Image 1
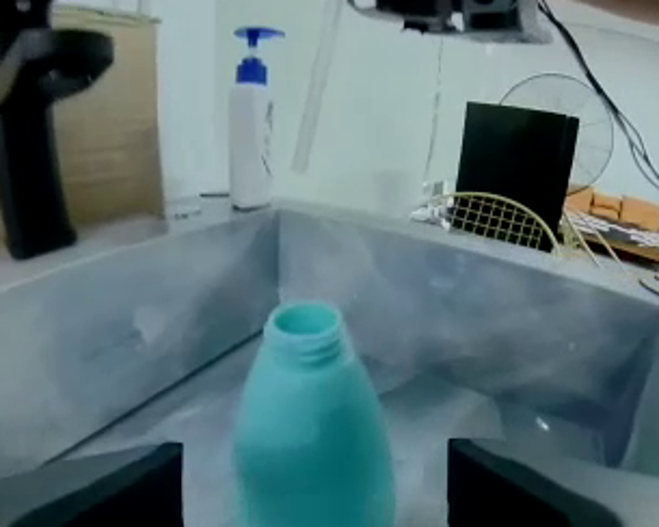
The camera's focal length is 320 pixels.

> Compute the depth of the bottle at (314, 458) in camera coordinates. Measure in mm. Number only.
94
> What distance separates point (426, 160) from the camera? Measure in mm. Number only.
1696
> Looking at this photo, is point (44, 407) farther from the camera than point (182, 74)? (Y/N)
N
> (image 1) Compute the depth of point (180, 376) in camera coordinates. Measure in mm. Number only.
277
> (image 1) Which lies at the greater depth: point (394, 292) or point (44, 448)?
point (394, 292)
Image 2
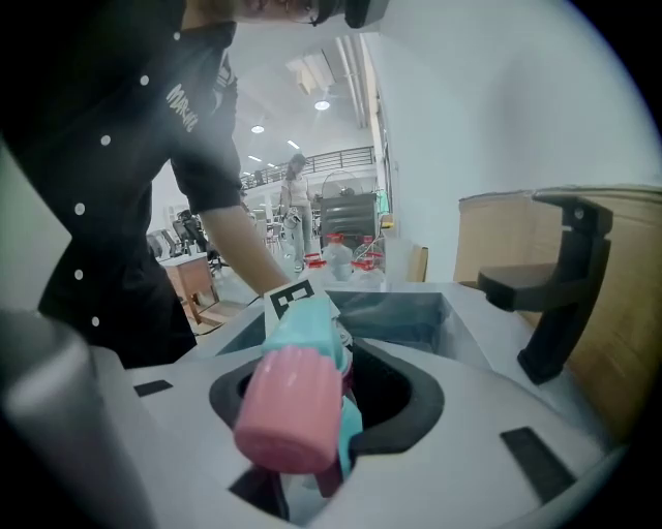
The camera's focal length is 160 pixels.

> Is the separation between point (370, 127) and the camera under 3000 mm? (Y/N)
N
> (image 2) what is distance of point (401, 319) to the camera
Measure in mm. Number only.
322
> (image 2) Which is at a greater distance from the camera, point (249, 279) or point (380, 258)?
point (380, 258)
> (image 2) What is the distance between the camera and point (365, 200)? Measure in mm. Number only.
1257
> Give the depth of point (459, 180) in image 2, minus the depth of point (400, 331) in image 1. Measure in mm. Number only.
91
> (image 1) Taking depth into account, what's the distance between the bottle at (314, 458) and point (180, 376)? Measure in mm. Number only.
232
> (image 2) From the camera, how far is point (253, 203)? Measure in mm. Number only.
5902
